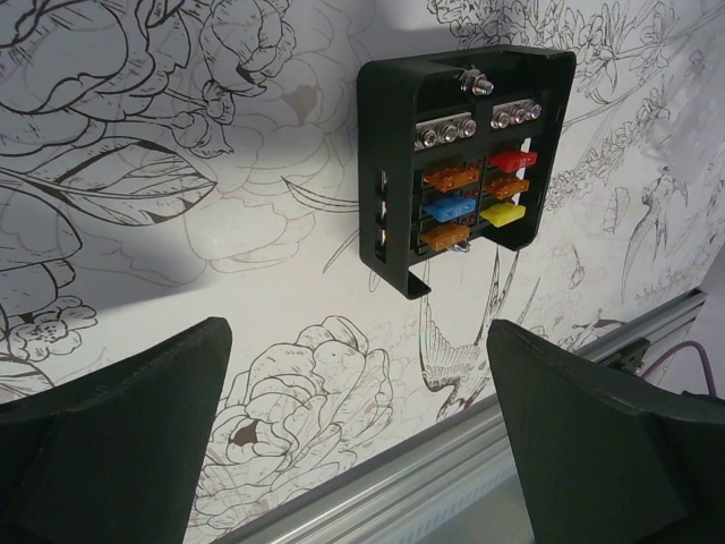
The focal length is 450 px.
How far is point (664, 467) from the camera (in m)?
0.06
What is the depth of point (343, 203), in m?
0.18
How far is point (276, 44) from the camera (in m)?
0.14
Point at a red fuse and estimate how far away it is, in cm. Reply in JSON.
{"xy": [510, 161], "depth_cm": 18.1}
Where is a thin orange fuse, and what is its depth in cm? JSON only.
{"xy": [502, 187], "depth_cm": 18.8}
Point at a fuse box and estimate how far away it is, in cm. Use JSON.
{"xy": [459, 127], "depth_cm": 16.5}
